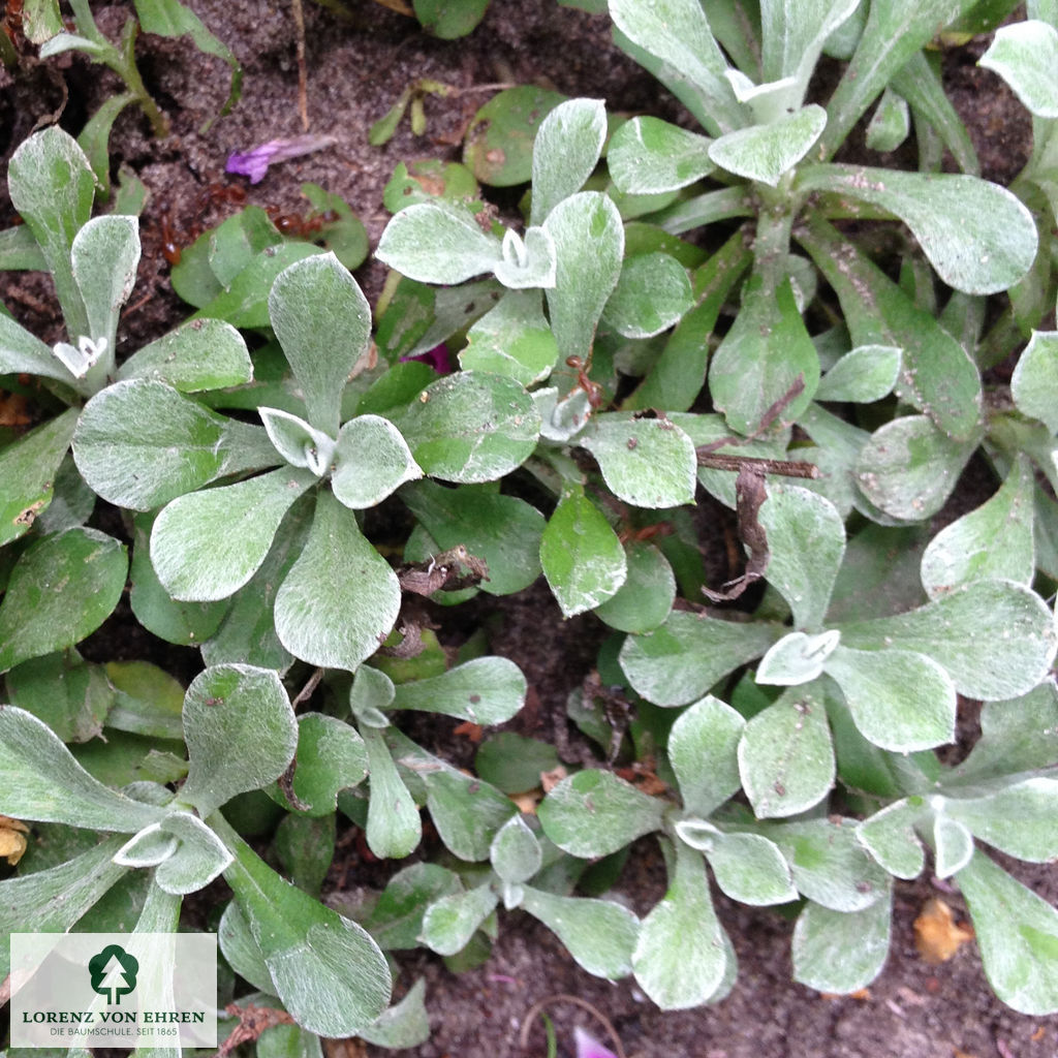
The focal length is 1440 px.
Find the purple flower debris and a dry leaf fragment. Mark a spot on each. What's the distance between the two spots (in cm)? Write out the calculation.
Purple flower debris: at (275, 153), depth ~ 16.2 cm
Dry leaf fragment: at (938, 932), depth ~ 16.7 cm
Difference in the image plane ~ 11.7 cm
Depth difference = 16.7 - 16.2 = 0.5 cm
Distance = sqrt(difference in the image plane**2 + depth difference**2) = sqrt(11.7**2 + 0.5**2) = 11.7 cm
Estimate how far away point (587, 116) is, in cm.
14.3
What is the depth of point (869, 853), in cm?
15.1
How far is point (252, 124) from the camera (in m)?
0.164
